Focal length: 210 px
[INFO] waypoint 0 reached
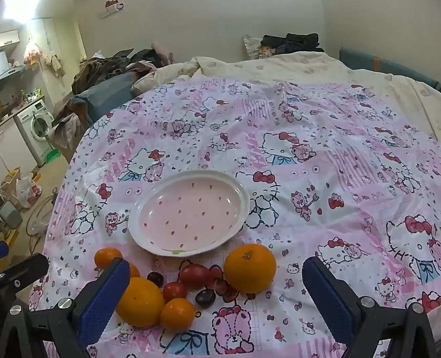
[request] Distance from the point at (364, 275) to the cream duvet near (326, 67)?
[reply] 122.1 centimetres.
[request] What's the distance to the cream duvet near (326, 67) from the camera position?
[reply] 99.9 centimetres.
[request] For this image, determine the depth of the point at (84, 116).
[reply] 52.9 centimetres.
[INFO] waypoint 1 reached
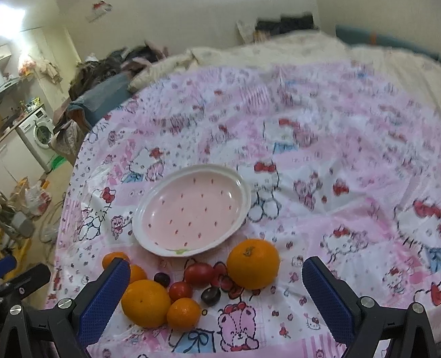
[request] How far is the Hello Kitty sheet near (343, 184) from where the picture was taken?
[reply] 29.7 centimetres.
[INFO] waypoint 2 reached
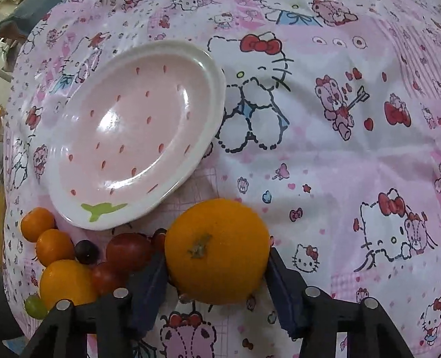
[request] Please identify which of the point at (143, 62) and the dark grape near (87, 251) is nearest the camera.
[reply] The dark grape near (87, 251).
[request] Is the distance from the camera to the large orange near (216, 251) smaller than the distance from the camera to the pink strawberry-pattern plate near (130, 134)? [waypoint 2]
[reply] Yes.
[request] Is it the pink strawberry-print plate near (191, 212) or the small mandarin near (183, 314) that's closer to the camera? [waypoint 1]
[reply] The small mandarin.
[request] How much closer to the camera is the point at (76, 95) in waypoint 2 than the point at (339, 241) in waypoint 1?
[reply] 4.0 centimetres.
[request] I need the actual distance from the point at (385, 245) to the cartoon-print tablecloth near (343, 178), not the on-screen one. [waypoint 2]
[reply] 5.7 centimetres.
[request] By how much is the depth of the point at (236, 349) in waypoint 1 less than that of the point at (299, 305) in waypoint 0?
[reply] 2.6 centimetres.
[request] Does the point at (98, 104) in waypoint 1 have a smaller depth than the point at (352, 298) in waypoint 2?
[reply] No.
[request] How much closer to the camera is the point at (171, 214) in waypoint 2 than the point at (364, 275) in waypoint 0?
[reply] 4.3 centimetres.
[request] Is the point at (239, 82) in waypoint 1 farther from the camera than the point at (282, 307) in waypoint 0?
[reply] Yes.
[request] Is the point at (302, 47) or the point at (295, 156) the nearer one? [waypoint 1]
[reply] The point at (295, 156).
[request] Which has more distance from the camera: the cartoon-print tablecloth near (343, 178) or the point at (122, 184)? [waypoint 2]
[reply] The point at (122, 184).
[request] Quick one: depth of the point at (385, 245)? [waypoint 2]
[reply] 10.2 centimetres.
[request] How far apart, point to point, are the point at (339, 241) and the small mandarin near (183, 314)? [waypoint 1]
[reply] 21.3 centimetres.
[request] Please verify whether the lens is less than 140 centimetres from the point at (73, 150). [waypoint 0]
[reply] Yes.
